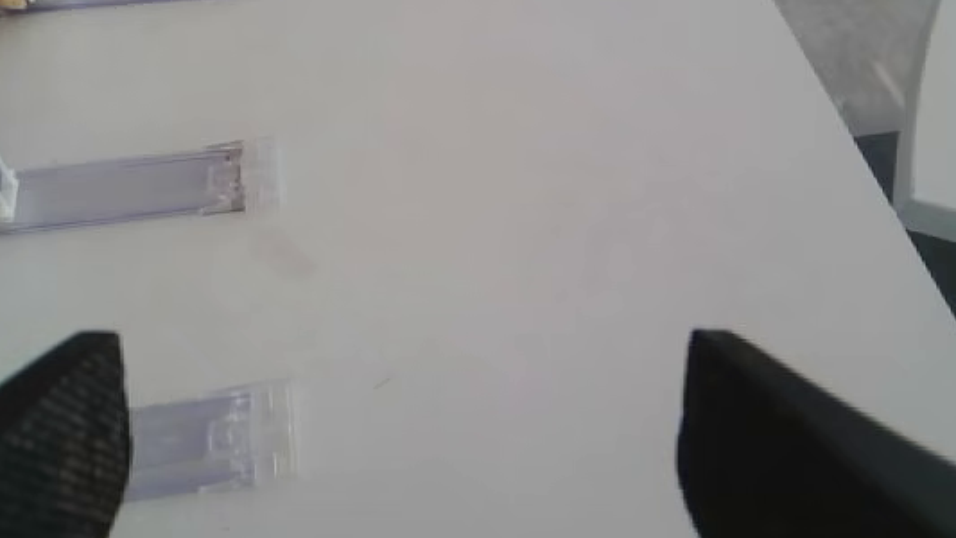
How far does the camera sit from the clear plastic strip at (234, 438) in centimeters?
33.5 centimeters
